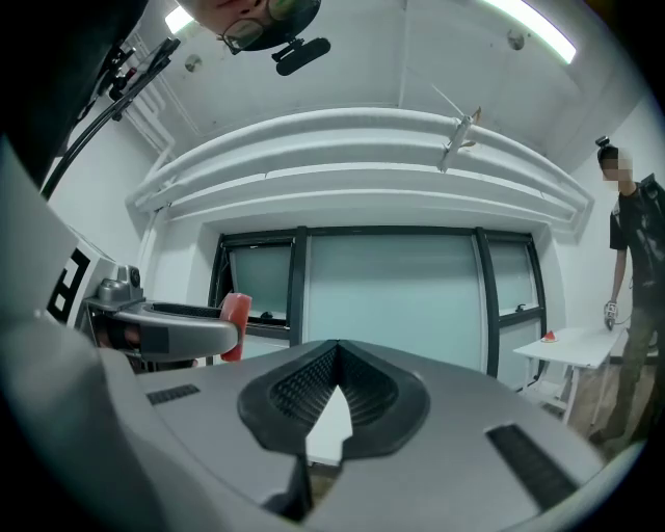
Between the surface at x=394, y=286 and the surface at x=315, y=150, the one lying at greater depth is the surface at x=394, y=286.
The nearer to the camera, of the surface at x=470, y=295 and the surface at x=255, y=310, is the surface at x=470, y=295.
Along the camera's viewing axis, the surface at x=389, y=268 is 123 centimeters out.
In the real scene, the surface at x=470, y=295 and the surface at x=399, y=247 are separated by 76 centimeters, point to point.
